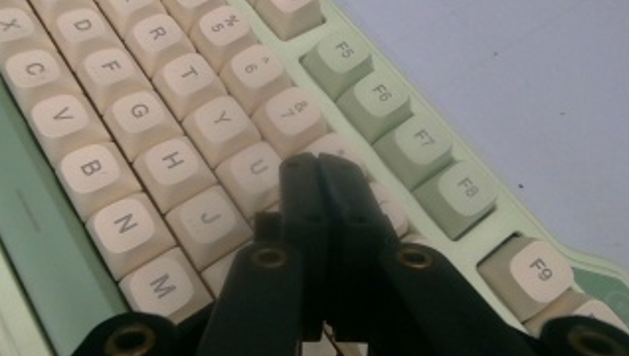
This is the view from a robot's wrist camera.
> At what distance from the camera does point (x=169, y=250) appear?
a. 4.2 inches
b. 2.9 inches
a
> At what distance from the camera does point (x=153, y=232) appear?
a. 1.1 inches
b. 4.2 inches
c. 2.1 inches
b
> At what distance from the camera does point (x=125, y=305) appear?
a. 1.8 inches
b. 4.0 inches
c. 2.7 inches
b
> At what distance from the camera does point (x=574, y=236) appear?
a. 7.0 inches
b. 4.6 inches
c. 10.6 inches
d. 3.0 inches
a
> At what distance from the camera does point (x=224, y=34) appear?
a. 5.3 inches
b. 3.2 inches
a
> At what distance from the camera does point (x=135, y=273) appear?
a. 4.0 inches
b. 7.6 inches
a
> What's the camera depth reading for point (x=173, y=226)?
a. 2.9 inches
b. 4.4 inches
c. 9.7 inches
d. 6.5 inches
b
